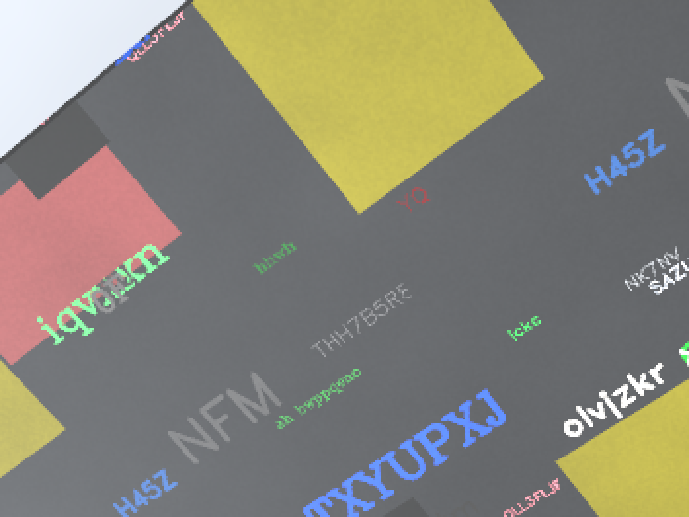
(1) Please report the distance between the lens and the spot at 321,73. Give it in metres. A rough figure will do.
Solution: roughly 0.18 m
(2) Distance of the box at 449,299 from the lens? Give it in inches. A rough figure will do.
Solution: roughly 8 in
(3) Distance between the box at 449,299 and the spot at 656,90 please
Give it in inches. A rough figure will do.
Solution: roughly 2 in
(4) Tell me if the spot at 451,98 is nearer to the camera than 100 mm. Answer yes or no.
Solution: no
